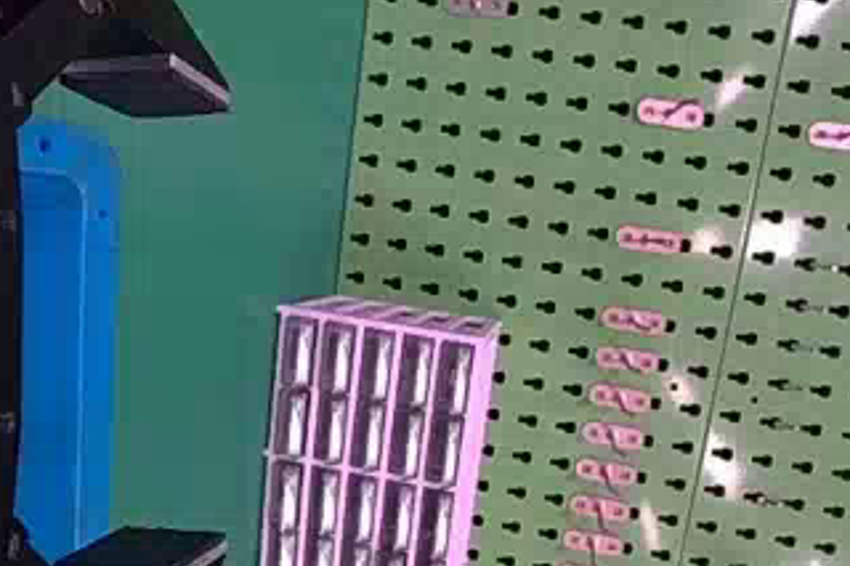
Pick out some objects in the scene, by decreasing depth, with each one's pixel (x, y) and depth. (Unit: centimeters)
- pink pegboard hook: [577, 540], 75.7 cm
- pink pegboard hook: [606, 511], 74.8 cm
- pink pegboard hook: [596, 471], 74.2 cm
- pink pegboard hook: [601, 434], 73.5 cm
- pink pegboard hook: [604, 394], 72.8 cm
- pink pegboard hook: [644, 362], 71.8 cm
- pink pegboard hook: [617, 317], 71.4 cm
- pink pegboard hook: [630, 237], 70.0 cm
- pink pegboard hook: [665, 112], 67.5 cm
- blue plastic tray: [70, 182], 22.8 cm

